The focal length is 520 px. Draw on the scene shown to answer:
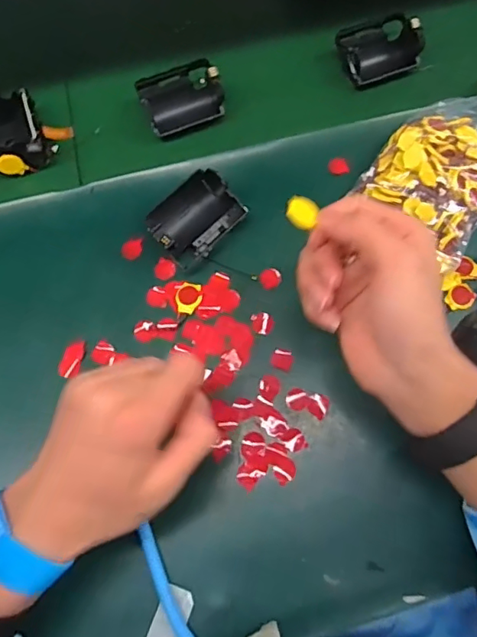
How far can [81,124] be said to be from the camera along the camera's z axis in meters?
0.474

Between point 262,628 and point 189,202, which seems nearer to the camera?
point 262,628

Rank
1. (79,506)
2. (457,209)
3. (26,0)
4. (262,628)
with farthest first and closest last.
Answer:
(26,0)
(457,209)
(262,628)
(79,506)

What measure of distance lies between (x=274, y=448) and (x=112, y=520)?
131mm

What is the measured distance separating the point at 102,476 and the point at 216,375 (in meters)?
0.134

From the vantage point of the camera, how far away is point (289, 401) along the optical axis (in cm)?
38.3

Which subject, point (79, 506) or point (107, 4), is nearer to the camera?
point (79, 506)

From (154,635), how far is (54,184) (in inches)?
13.98

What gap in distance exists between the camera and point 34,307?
420 mm

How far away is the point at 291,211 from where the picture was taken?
30.8cm

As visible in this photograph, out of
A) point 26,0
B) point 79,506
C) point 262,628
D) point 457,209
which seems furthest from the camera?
point 26,0

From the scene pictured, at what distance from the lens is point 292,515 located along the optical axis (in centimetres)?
36.3

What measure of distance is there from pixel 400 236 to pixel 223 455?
0.632 feet

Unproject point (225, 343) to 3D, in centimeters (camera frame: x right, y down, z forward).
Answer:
(-1.0, 1.9, 39.8)

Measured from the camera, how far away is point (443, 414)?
0.296 metres

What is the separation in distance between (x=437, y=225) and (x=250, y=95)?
0.224 metres

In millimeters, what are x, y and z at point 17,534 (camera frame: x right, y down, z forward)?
(-111, 109, 281)

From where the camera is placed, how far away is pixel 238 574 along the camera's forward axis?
35.5cm

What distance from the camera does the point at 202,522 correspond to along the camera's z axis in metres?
0.364

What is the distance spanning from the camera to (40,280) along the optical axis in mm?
423

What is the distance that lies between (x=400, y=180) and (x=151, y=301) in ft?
0.711

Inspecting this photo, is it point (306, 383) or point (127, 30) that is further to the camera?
point (127, 30)

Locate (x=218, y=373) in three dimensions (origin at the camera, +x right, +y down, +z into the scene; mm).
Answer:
(-15, 40, 392)
